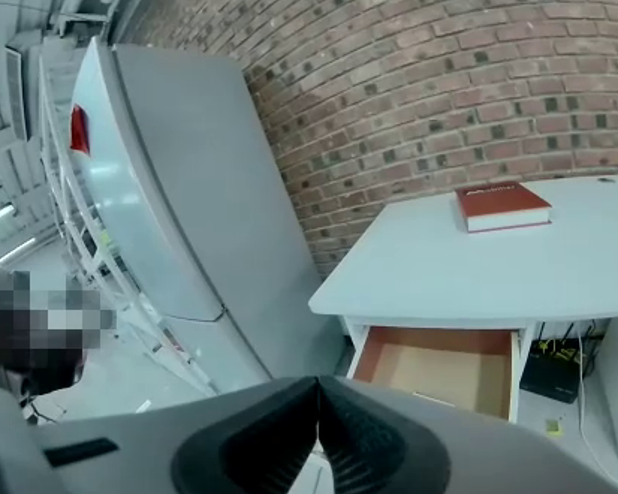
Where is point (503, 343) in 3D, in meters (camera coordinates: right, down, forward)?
(0.379, 0.181, 0.329)

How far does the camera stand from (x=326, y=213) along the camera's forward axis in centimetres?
99.6

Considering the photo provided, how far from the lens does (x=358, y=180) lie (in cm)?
86.1

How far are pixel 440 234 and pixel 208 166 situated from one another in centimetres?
66.7

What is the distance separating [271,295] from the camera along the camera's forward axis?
800 millimetres

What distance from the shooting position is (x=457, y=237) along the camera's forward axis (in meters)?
0.413

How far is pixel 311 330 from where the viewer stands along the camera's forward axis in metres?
0.967

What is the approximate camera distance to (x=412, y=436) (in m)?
0.047

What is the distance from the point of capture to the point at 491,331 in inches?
13.13

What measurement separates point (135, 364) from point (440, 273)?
2850mm

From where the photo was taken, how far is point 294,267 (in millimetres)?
930

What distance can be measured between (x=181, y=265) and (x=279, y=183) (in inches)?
20.73

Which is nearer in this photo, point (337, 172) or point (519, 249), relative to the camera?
point (519, 249)

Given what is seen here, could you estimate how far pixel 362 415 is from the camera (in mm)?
64

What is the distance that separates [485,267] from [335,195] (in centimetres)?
70.6

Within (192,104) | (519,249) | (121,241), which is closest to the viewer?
(519,249)

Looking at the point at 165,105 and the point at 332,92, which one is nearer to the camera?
the point at 165,105

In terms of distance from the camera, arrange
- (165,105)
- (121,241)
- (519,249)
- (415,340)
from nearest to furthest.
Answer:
(519,249) < (415,340) < (165,105) < (121,241)

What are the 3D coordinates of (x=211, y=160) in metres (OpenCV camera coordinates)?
(-0.304, -0.273, 0.671)

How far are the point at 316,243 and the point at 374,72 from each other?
2.451 ft

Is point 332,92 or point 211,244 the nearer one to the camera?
point 211,244

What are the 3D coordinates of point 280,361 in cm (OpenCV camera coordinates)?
(-11.0, 42.4, 77.5)

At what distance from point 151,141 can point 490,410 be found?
978 mm
